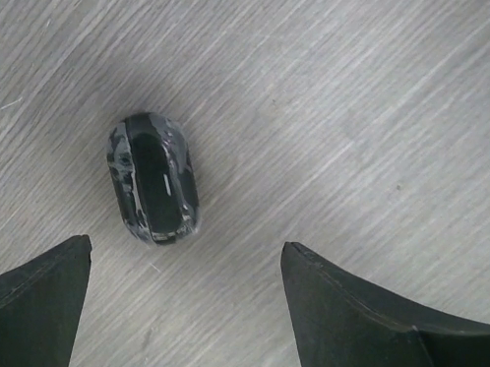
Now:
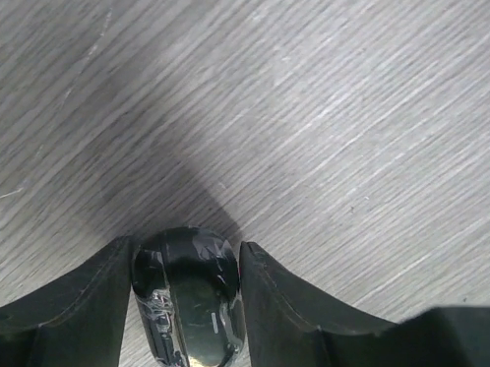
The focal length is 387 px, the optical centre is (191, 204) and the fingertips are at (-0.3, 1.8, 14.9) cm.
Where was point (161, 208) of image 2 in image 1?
[122, 108]
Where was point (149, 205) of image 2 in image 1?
[112, 106]
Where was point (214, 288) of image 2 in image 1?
[165, 152]
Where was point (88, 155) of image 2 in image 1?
[65, 69]
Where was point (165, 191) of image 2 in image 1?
[123, 94]
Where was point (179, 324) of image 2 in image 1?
[139, 184]
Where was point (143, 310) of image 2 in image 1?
[113, 174]
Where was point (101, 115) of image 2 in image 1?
[72, 38]
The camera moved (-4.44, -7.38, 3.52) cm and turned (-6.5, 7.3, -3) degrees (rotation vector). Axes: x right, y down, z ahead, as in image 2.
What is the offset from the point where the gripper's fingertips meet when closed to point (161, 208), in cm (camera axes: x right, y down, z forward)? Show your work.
In image 1: (122, 108)
Lens distortion: small
With the camera's turn undone = (122, 108) rotated by (6.5, -7.3, 3) degrees = (73, 51)
Parallax in y = 51 - 208 = -157 px
Pixels from centre = 51 - 204 = -153 px
Depth = (focal length × move down - pixels from centre × move ahead) / parallax = (387 × (-7.38) - (-153) × 3.52) / (-157) = (-2856.06 - (-538.56)) / (-157) = -2317.5 / (-157) = 14.8 cm
Right of the camera = (x - centre x) × depth / focal length = (161 - 191) × 14.8 / 387 = -1.1 cm
Down from the camera = (y - centre y) × depth / focal length = (208 - 204) × 14.8 / 387 = 0.2 cm
Offset = (right, down, depth) - fingertips = (-1.1, 0.2, 14.8) - (-0.3, 1.8, 14.9) = (-0.8, -1.6, -0.1) cm
Between the fingers? maybe
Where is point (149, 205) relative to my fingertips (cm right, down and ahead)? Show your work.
In image 1: (112, 106)
Lens distortion: small
With the camera's turn undone = (112, 106) rotated by (6.5, -7.3, 3) degrees = (62, 48)
Parallax in y = 48 - 205 = -157 px
Pixels from centre = 48 - 204 = -156 px
Depth = (focal length × move down - pixels from centre × move ahead) / parallax = (387 × (-7.38) - (-156) × 3.52) / (-157) = (-2856.06 - (-549.12)) / (-157) = -2306.94 / (-157) = 14.7 cm
Right of the camera = (x - centre x) × depth / focal length = (149 - 191) × 14.7 / 387 = -1.6 cm
Down from the camera = (y - centre y) × depth / focal length = (205 - 204) × 14.7 / 387 = 0.0 cm
Offset = (right, down, depth) - fingertips = (-1.6, 0.0, 14.7) - (-0.3, 1.8, 14.9) = (-1.3, -1.8, -0.2) cm
Between the fingers? maybe
